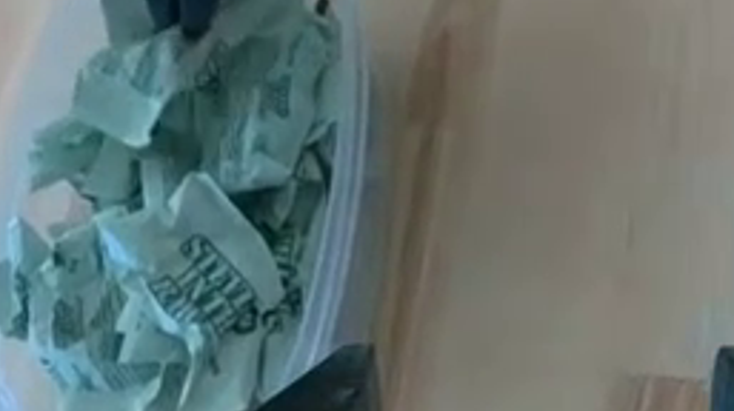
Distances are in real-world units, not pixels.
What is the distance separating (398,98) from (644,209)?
0.080 meters

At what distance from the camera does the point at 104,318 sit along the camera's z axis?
0.740 ft

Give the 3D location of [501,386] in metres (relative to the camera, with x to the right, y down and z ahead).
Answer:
(0.034, 0.045, 0.229)

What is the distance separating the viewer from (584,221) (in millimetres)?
236

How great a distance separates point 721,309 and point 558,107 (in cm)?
7.2

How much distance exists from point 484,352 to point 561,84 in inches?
3.07

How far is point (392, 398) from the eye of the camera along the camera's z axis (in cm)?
23.8

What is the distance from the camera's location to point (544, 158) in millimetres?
248

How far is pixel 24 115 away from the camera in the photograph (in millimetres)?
326

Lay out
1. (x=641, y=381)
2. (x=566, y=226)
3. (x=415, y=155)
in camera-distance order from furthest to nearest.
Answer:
(x=415, y=155) → (x=566, y=226) → (x=641, y=381)

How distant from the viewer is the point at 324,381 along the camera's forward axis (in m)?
0.095

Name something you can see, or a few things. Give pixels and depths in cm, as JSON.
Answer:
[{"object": "tub", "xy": [349, 132], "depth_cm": 22.4}, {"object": "packets", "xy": [178, 204], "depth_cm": 21.8}]

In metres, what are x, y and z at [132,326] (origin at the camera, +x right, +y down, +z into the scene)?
(-0.053, 0.028, 0.218)

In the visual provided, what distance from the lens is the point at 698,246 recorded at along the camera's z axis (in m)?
0.222

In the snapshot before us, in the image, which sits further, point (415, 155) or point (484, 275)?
point (415, 155)

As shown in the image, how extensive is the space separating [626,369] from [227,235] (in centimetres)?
10.0

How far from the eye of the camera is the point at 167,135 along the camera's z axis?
0.233 metres

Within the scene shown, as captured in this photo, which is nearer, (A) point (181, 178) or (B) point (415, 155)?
(A) point (181, 178)
